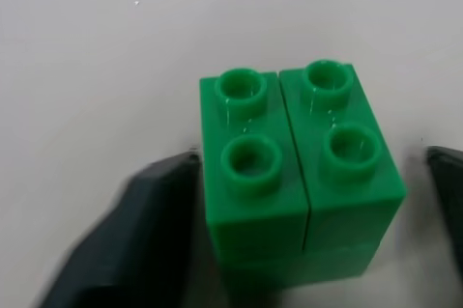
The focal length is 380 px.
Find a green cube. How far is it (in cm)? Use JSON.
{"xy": [356, 190], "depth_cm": 6.8}
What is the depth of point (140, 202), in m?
0.073
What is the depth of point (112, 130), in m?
0.111
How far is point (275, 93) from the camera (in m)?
0.083
